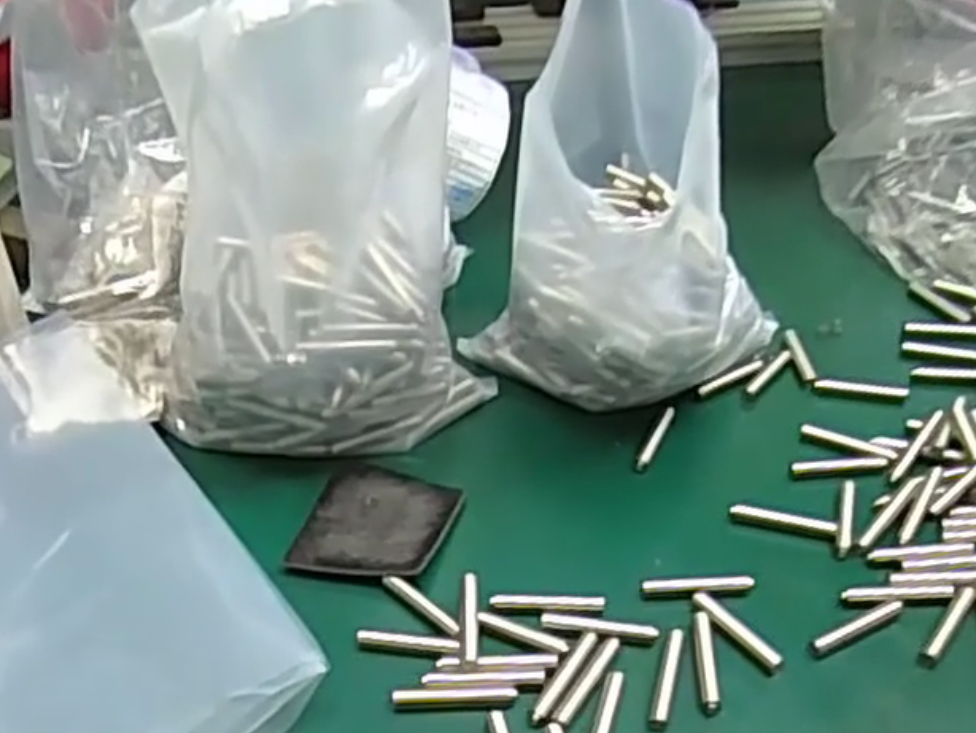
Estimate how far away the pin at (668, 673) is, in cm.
43.7
